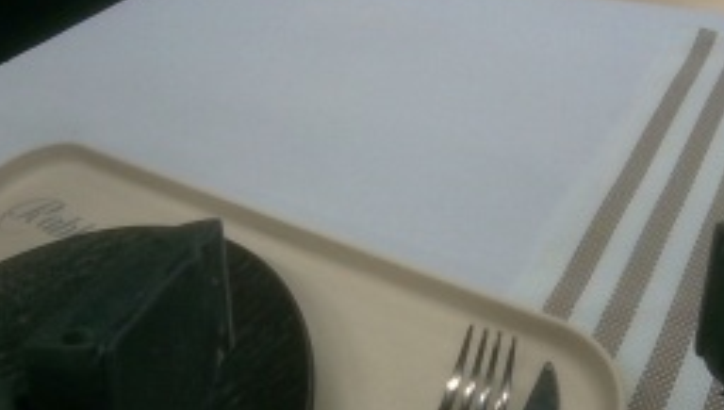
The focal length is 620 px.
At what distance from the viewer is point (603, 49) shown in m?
0.397

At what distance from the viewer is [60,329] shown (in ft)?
0.222

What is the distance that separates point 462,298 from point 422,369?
0.034 metres

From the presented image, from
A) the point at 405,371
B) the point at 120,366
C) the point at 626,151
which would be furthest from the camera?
the point at 626,151

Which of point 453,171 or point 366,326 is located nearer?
point 366,326

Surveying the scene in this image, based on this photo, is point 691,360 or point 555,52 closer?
point 691,360

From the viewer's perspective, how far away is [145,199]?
1.161 ft

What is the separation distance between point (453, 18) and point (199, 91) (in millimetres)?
196

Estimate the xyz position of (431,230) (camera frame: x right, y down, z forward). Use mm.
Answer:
(34, 12, 300)

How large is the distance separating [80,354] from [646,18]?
0.444 m

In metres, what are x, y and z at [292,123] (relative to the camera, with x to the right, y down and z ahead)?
(-0.043, -0.052, 0.393)

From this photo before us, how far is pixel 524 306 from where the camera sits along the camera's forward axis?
239 millimetres

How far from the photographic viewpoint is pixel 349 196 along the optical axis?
330 mm

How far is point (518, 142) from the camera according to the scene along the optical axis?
338mm

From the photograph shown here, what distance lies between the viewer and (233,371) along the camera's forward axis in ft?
0.788

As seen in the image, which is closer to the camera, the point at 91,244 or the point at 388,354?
the point at 388,354

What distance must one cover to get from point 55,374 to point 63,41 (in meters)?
0.559

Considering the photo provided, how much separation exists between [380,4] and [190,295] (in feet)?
1.514

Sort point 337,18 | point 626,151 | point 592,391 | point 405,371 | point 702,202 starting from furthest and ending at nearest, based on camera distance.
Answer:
point 337,18
point 626,151
point 702,202
point 405,371
point 592,391

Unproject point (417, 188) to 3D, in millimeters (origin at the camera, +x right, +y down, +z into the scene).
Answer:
(30, -9, 325)

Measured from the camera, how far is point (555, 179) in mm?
310

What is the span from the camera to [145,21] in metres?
0.554

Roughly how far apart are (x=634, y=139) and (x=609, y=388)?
0.534 feet
